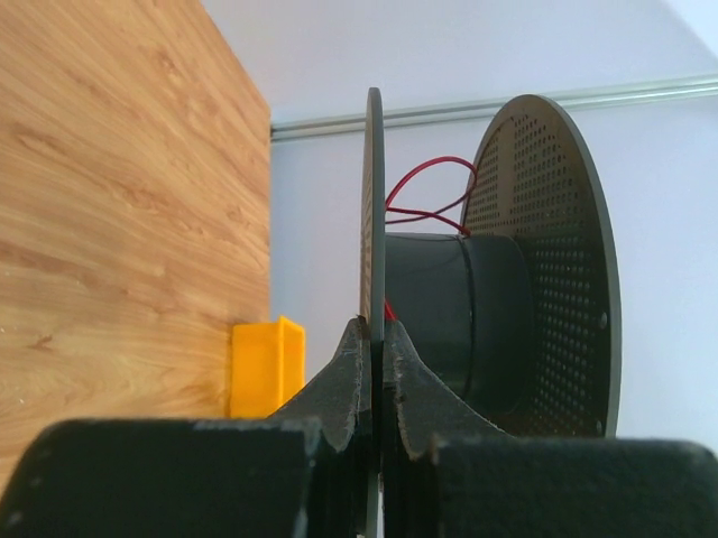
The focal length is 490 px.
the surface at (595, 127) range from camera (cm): 93
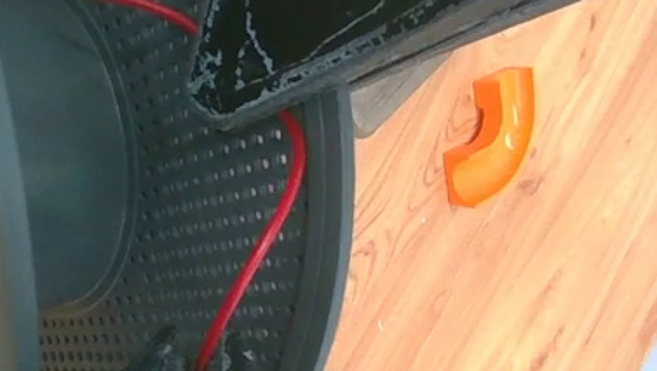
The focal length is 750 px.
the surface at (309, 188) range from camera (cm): 13
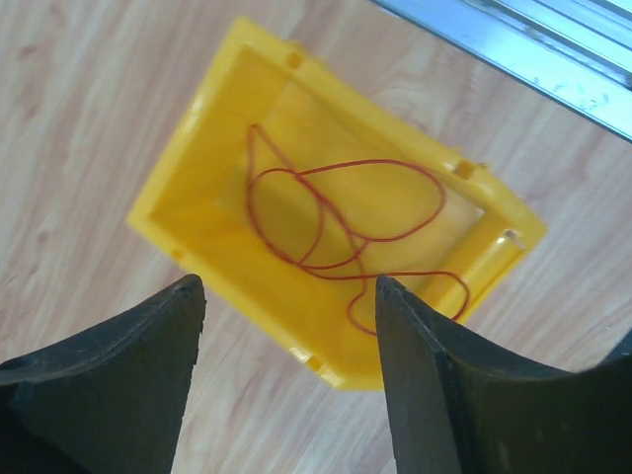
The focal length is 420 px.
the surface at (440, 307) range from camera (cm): 22
